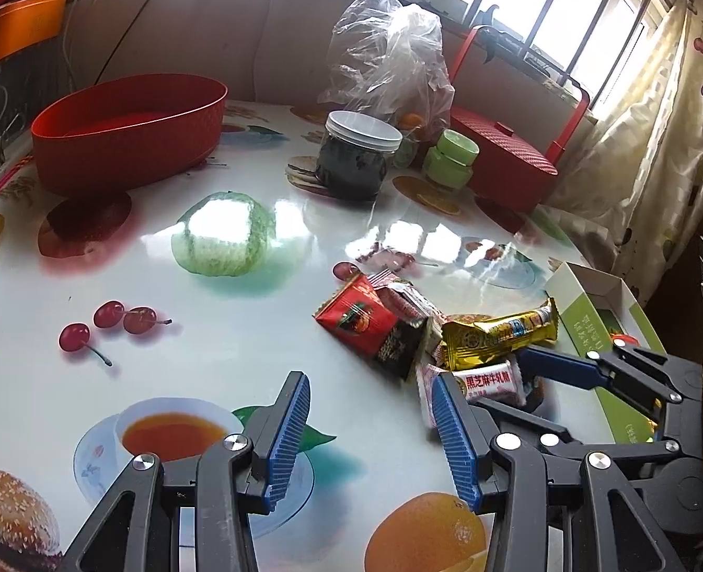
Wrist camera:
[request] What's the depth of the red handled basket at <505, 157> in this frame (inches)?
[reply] 13.9 in
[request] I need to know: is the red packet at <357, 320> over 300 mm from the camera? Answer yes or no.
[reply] No
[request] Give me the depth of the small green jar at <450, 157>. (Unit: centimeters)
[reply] 33.0 cm
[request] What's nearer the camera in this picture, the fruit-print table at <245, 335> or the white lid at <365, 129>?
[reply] The fruit-print table
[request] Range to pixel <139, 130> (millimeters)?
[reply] 178 mm
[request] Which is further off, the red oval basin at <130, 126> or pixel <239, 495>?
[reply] The red oval basin at <130, 126>
